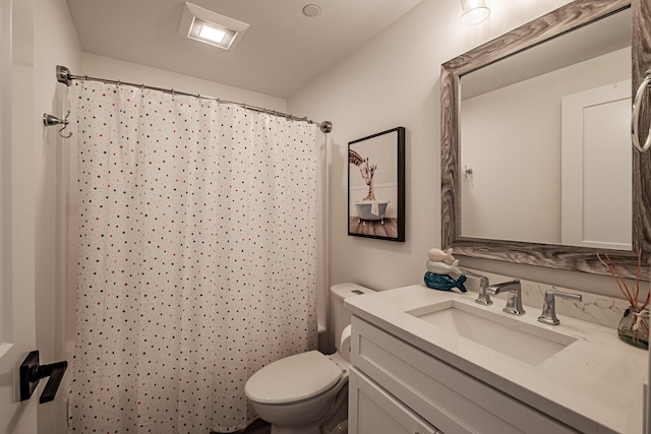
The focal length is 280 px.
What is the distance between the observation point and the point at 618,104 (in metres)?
0.90

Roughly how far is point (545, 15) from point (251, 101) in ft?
7.38

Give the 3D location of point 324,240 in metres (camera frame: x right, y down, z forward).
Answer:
(0.00, 0.19, 2.29)

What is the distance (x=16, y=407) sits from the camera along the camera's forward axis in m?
0.56

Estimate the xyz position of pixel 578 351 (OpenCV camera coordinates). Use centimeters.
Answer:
(66, 35, 75)

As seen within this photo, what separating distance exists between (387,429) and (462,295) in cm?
60

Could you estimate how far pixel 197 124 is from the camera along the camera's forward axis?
164 centimetres

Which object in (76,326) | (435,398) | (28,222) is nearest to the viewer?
(28,222)

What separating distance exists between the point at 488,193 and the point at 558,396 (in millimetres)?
844

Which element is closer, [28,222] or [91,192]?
[28,222]

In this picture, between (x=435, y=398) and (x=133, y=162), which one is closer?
(x=435, y=398)

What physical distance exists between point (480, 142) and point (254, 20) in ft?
4.64

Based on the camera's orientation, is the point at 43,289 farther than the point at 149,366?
No

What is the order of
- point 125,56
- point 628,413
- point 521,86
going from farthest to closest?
point 125,56
point 521,86
point 628,413

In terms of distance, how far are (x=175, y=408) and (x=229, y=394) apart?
0.29 meters

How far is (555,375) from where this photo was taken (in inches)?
24.9

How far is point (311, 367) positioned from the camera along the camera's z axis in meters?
1.56

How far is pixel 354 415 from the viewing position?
43.3 inches

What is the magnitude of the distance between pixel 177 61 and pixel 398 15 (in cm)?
161

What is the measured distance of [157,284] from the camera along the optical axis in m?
1.52

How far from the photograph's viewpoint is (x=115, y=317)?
1435mm

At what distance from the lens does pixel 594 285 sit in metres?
0.93

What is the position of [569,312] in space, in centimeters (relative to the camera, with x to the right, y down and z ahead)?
(84, 33, 98)
